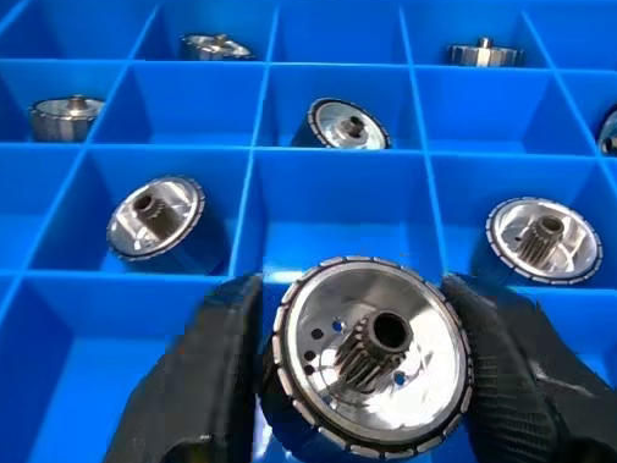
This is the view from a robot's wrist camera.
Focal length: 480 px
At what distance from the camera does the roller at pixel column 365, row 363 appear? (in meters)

0.07 meters

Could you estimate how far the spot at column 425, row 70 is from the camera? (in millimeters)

178 millimeters

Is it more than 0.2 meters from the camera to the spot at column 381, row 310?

no

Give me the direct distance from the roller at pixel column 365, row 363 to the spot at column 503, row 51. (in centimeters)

17 centimeters

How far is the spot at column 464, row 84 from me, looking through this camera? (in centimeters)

18 centimeters

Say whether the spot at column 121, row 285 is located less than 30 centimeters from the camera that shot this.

yes

